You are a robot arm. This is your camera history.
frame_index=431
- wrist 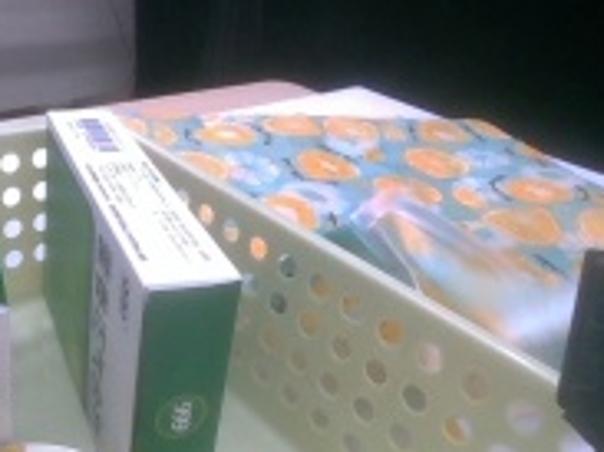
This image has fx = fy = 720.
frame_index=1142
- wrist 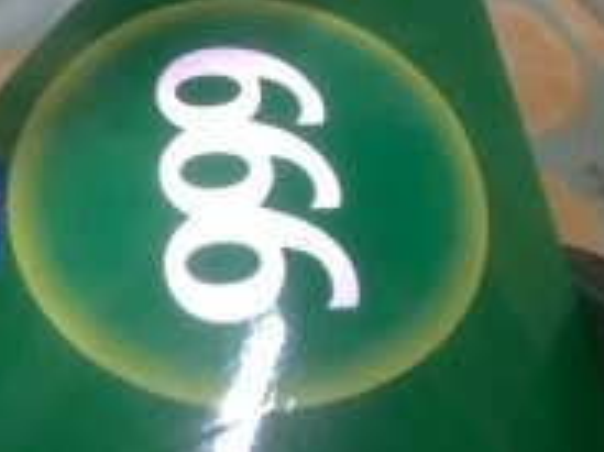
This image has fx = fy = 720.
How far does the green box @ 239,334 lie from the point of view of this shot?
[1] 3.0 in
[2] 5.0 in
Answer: [1]
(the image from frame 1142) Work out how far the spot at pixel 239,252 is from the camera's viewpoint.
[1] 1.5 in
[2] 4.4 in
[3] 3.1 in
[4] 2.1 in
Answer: [3]
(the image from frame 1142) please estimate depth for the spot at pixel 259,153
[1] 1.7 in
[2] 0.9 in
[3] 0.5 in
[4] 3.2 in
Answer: [4]
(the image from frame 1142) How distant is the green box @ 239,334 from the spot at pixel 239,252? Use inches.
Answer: 0.3 in
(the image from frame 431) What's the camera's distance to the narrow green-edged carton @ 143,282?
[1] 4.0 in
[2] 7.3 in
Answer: [2]
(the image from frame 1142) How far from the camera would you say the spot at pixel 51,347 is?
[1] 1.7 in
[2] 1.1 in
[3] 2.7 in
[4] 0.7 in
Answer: [3]
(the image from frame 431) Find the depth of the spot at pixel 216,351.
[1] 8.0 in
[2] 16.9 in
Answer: [1]
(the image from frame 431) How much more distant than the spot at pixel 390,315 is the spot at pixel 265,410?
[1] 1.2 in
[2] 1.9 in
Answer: [2]
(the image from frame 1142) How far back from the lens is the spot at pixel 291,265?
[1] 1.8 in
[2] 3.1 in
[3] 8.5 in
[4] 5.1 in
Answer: [2]
